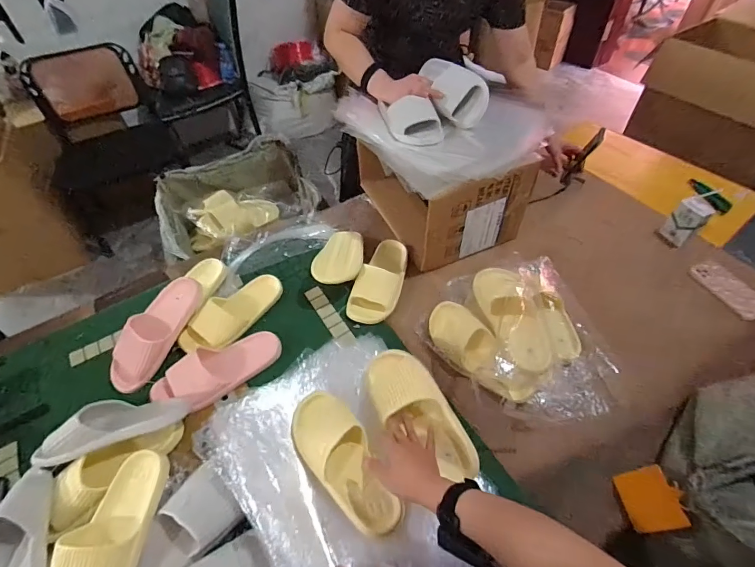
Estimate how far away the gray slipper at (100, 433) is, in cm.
70.7
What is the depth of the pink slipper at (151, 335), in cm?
84.4
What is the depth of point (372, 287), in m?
0.923
